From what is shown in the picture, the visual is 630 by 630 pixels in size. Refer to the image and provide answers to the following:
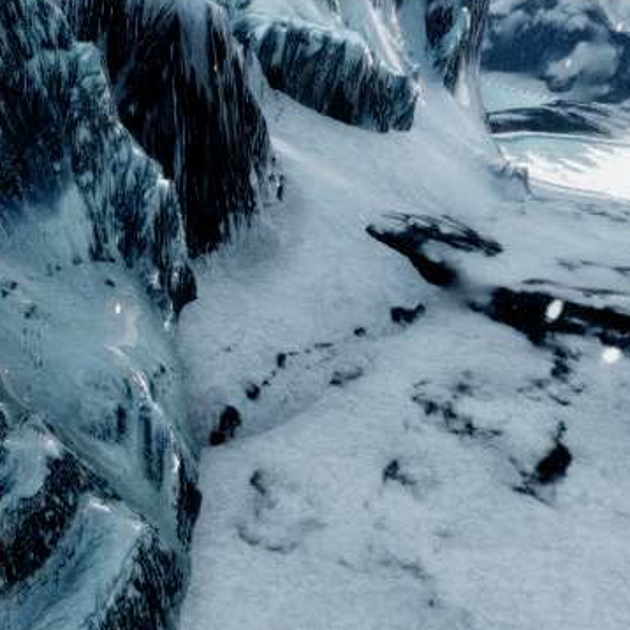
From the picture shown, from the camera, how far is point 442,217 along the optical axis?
437 inches

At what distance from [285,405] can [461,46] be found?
1615cm

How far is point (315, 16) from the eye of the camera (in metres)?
13.0

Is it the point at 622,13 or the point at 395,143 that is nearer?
the point at 395,143

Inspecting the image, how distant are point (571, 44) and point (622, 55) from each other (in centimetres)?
325

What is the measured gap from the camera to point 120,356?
172 inches

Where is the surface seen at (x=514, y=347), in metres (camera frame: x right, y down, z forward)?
(2.49, 0.48, 7.46)

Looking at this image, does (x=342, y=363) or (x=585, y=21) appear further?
(x=585, y=21)

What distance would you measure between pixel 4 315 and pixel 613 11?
85.8 m

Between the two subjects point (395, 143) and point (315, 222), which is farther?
point (395, 143)

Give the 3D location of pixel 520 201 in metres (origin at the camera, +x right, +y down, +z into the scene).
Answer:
(4.46, -2.37, 13.59)

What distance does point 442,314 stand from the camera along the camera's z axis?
26.4 feet

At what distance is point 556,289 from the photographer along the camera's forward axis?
867cm

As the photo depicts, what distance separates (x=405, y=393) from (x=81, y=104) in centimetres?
421

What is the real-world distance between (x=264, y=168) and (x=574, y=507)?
19.5 feet

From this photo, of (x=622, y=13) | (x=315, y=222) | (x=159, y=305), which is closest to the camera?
(x=159, y=305)

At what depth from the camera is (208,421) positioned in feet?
16.8

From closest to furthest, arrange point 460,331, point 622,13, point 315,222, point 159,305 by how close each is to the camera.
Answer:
point 159,305 < point 460,331 < point 315,222 < point 622,13

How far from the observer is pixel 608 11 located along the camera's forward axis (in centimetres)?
7438

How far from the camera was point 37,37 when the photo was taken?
503 cm

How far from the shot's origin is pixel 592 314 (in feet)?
26.3

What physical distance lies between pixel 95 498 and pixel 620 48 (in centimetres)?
4683

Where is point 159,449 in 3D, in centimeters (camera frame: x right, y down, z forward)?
(-118, 102, 403)
